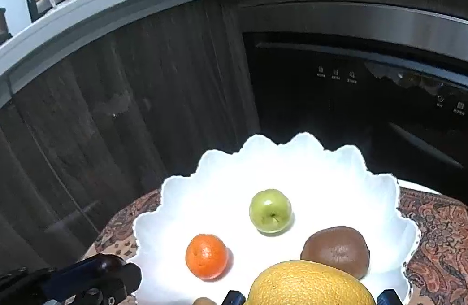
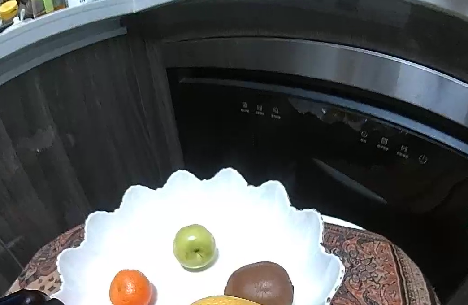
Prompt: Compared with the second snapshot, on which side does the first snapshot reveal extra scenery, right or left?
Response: left

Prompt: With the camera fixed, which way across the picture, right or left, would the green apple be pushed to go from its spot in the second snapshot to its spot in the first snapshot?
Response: right

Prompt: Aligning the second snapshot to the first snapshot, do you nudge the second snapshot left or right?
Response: right

